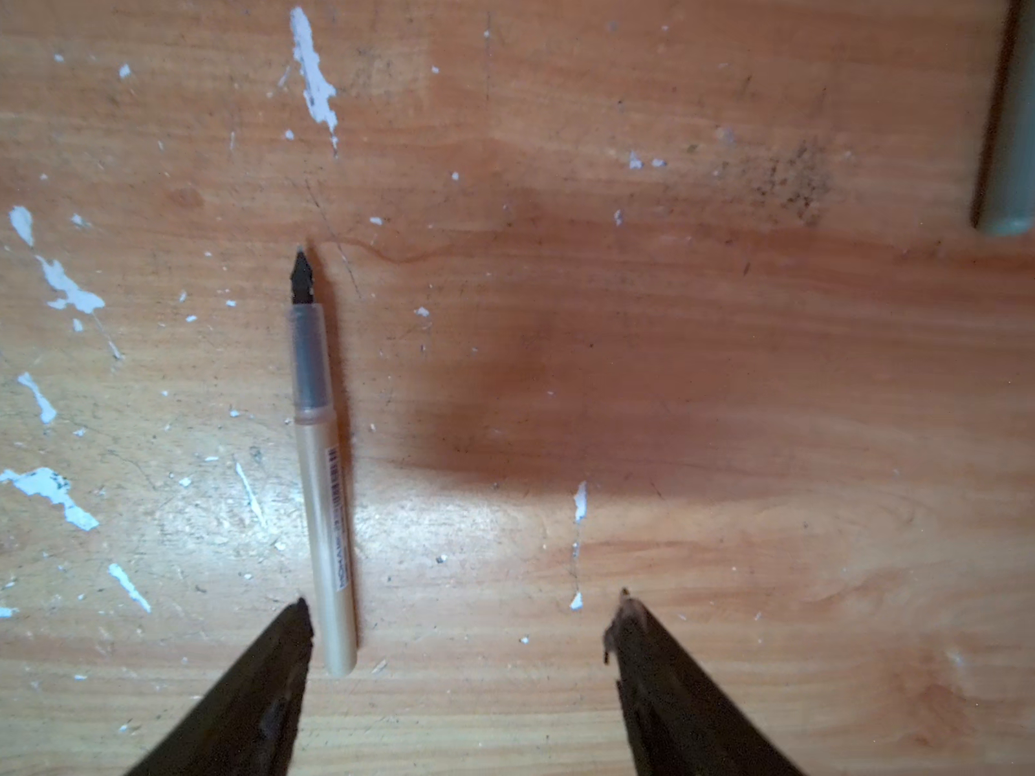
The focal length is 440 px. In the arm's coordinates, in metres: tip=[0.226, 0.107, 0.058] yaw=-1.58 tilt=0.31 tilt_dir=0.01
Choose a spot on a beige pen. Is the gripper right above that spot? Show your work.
Beige pen: at (307, 330)
Going straight down, the gripper lands at: (460, 517)
Gap right in the image ≈ -0.043 m
Gap up in the image ≈ 0.058 m
Image right, in the arm's axes = (cos(yaw), sin(yaw)) = (cos(-1.58), sin(-1.58)) = (-0.009, -1.000)
Image up, in the arm's axes = (-sin(yaw), cos(yaw)) = (1.000, -0.009)
Move = gap right × image right + gap up × image up = -0.043 × (-0.009, -1.000) + 0.058 × (1.000, -0.009) = (0.058, 0.042) m
Goal = tip + move = (0.226, 0.107) + (0.058, 0.042) = (0.284, 0.149) m
Length of the move = √(0.058² + 0.042²) = 0.072 m
Lined up (within 0.02 m)? 0.072 ≥ 0.02, so no
